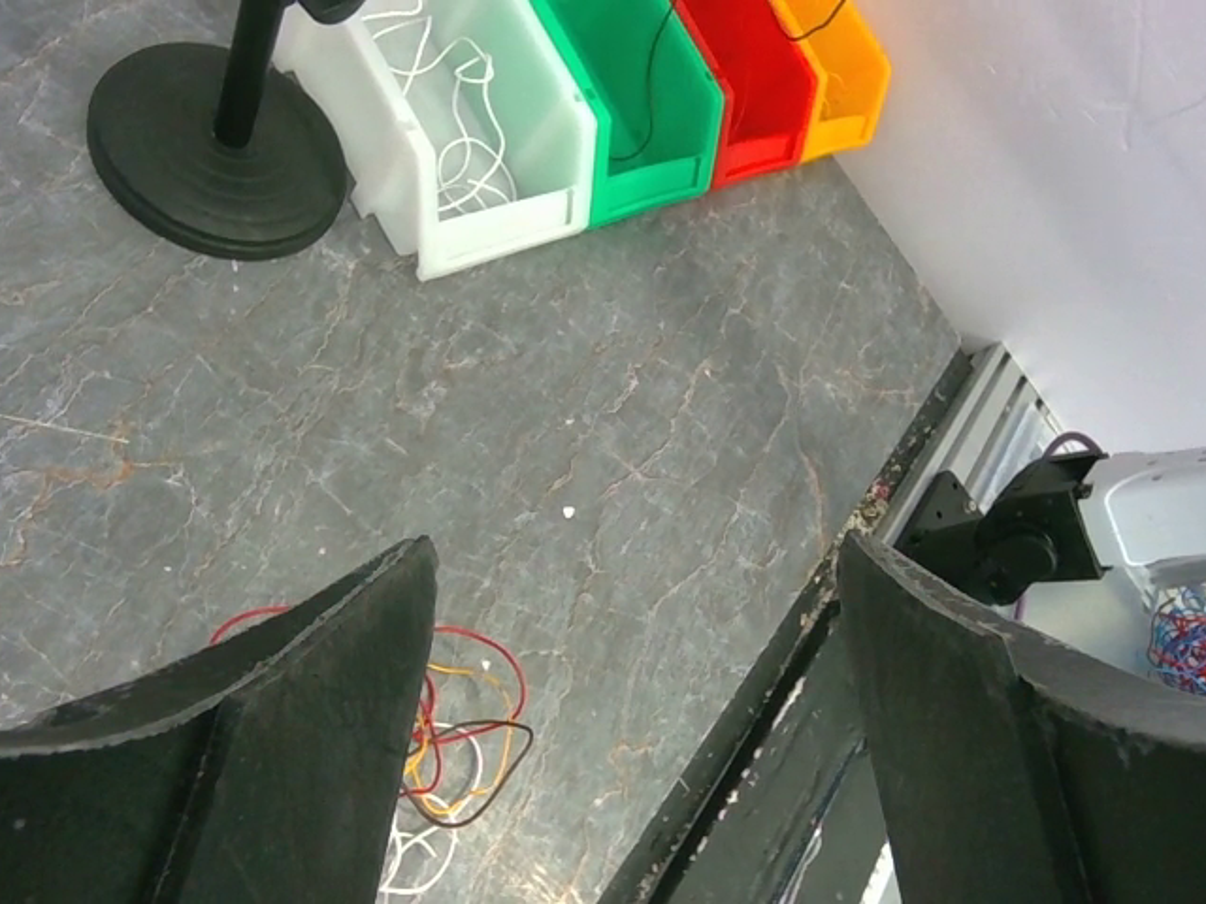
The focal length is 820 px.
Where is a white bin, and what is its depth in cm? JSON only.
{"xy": [404, 117], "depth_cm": 38.2}
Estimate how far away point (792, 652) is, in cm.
52.9
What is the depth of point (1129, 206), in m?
0.680
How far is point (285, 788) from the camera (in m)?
0.087
